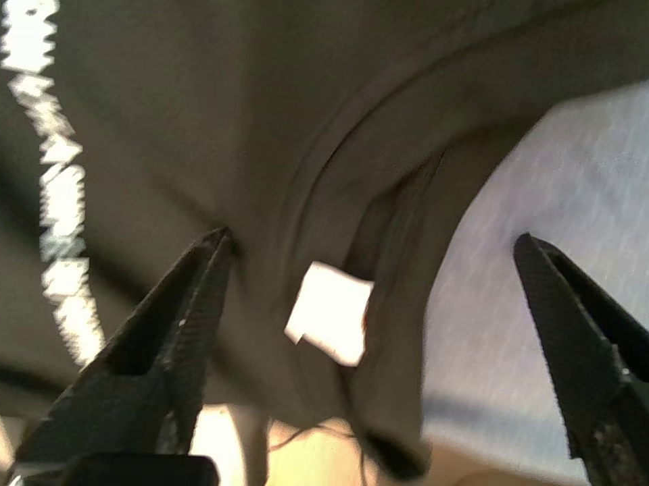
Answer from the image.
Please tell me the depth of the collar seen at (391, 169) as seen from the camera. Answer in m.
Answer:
0.104
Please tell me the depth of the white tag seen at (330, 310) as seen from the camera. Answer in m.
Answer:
0.129
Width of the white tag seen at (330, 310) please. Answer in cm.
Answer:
2.1
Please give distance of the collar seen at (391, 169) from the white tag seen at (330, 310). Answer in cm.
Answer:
4.7
